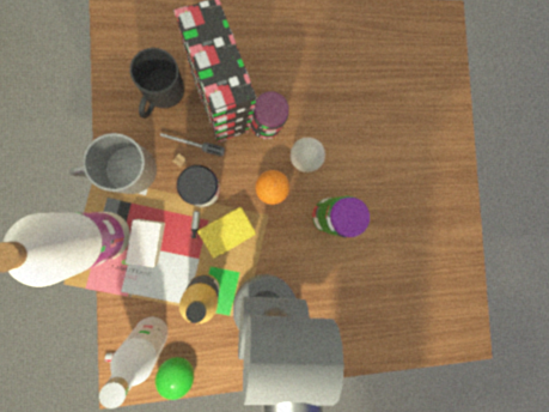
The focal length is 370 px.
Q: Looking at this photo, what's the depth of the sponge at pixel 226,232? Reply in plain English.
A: Approximately 68.3 centimetres.
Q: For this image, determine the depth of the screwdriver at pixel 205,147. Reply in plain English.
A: I'd say 69.7 centimetres.
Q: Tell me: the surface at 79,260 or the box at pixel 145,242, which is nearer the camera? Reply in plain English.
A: The surface at 79,260 is closest.
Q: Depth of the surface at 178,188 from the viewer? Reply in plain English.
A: I'd say 58.9 centimetres.
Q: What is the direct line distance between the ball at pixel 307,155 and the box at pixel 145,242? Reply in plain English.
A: Looks like 32.8 centimetres.
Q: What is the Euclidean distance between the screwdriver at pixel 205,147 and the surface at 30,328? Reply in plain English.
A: Roughly 107.7 centimetres in a straight line.
